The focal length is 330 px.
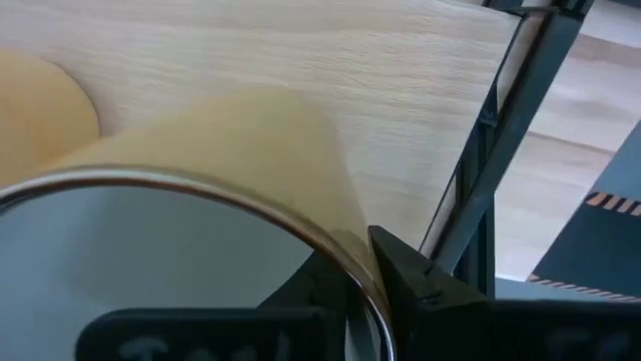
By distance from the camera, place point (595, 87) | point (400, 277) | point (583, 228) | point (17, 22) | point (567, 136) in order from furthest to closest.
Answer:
point (583, 228) → point (567, 136) → point (595, 87) → point (17, 22) → point (400, 277)

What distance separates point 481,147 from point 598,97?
249 mm

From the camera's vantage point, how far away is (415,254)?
0.269 ft

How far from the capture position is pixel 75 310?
4.34 inches

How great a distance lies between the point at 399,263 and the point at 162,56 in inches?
5.87

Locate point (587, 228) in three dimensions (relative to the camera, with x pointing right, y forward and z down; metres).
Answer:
(1.136, 1.368, 0.197)

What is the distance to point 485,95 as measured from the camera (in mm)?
159

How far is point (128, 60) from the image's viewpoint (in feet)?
0.521

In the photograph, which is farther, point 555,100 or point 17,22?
point 555,100

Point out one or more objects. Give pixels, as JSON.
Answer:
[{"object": "white mug", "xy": [190, 250]}]

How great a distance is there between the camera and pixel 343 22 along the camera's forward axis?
147 mm

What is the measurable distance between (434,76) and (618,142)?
29.8 centimetres

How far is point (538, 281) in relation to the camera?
151.1cm

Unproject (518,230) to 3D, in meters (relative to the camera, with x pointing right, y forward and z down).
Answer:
(0.231, 0.378, 0.057)

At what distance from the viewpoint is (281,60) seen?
156 millimetres

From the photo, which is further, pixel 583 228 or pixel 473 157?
pixel 583 228

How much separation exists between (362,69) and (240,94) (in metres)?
0.062

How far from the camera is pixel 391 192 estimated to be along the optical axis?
0.188 m
